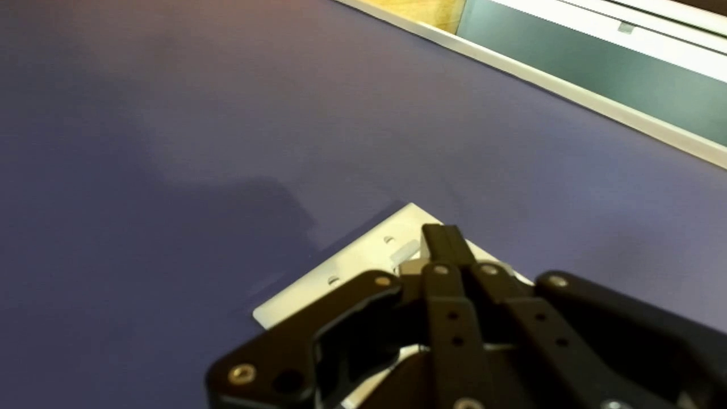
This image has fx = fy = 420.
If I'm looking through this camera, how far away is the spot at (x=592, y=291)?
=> In this image, the depth of the spot at (x=592, y=291) is roughly 11.5 centimeters.
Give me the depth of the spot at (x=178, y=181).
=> The spot at (x=178, y=181) sits 25.1 centimeters from the camera.
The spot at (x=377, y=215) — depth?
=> Relative to the camera, the spot at (x=377, y=215) sits at a depth of 25.9 centimeters.
